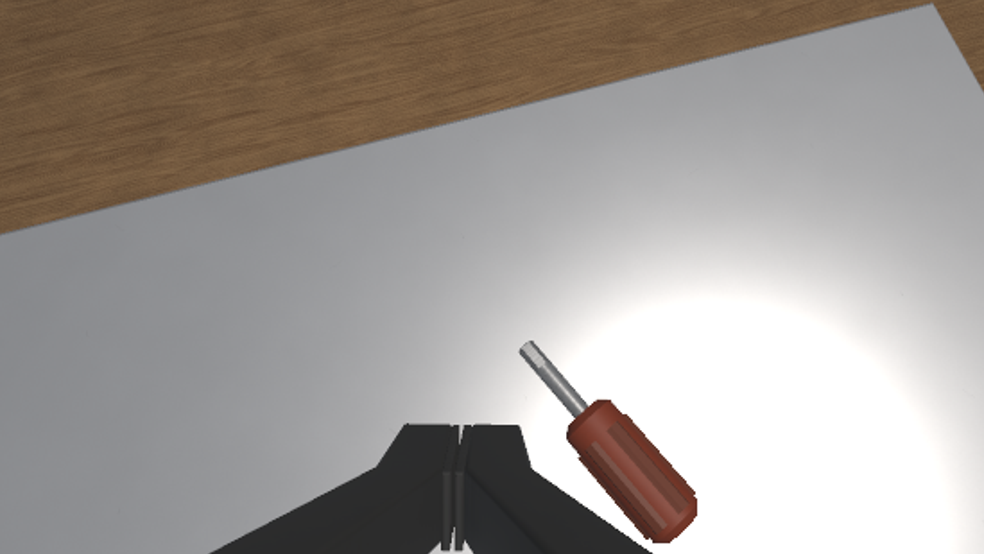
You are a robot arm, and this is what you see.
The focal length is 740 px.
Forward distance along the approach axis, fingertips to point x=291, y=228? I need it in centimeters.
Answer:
16.6 centimeters
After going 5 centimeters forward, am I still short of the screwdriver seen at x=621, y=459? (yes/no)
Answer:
yes
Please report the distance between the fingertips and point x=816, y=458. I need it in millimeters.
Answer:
175 millimeters
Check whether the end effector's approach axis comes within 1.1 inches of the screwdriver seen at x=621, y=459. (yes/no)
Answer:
no
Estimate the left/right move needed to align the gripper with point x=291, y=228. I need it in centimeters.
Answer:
8.2 centimeters to the left
